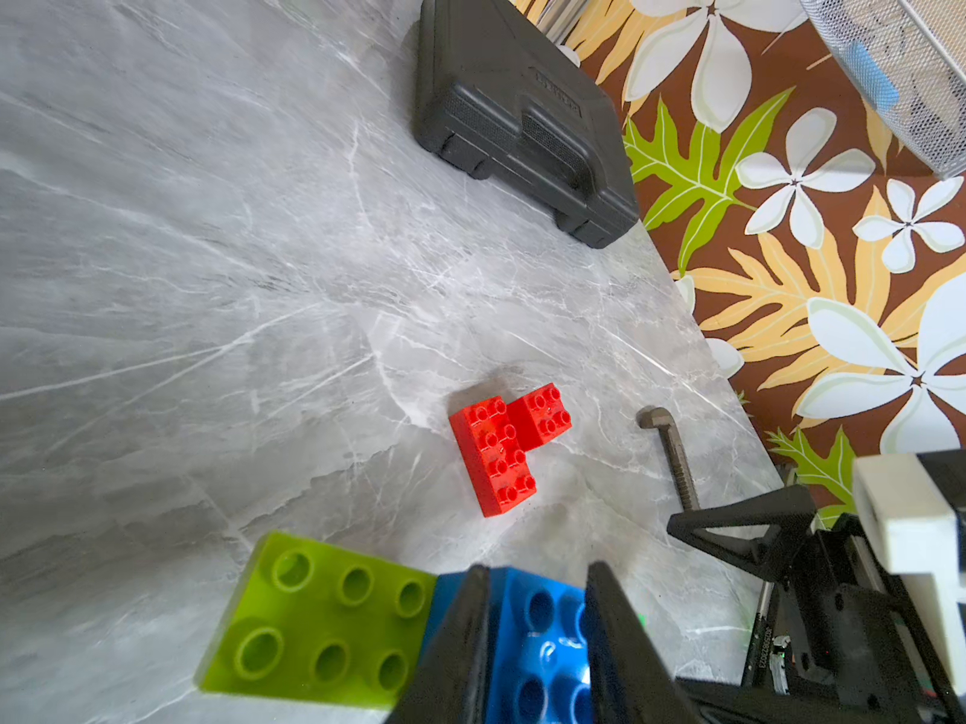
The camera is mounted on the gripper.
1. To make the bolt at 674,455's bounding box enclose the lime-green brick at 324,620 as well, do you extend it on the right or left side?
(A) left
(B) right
A
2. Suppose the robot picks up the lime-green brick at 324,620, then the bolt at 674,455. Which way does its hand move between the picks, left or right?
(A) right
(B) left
A
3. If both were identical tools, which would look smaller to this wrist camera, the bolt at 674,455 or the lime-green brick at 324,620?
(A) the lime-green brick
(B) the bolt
B
